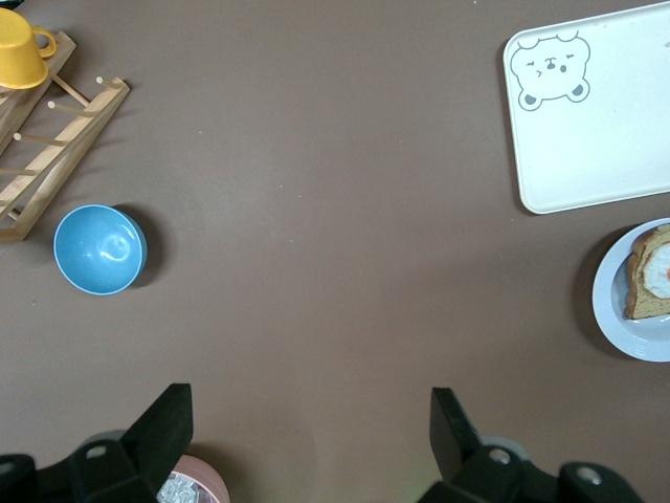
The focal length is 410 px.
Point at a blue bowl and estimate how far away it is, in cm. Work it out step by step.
Location: (98, 241)
Edge pixels: (74, 285), (123, 213)
Size in the image = sqrt((123 - 74)^2 + (285 - 213)^2) = 87 px
True size: about 13.5 cm
Depth = focal length * true size / size in the image = 410 * 13.5 / 87 = 63.6 cm
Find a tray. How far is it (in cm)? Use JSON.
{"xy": [587, 81], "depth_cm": 59.3}
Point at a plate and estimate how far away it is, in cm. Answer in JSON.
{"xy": [643, 340], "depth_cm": 61.9}
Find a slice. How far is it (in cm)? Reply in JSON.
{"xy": [647, 299], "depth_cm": 60.6}
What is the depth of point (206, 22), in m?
0.599
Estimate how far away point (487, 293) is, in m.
0.642
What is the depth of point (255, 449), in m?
0.690
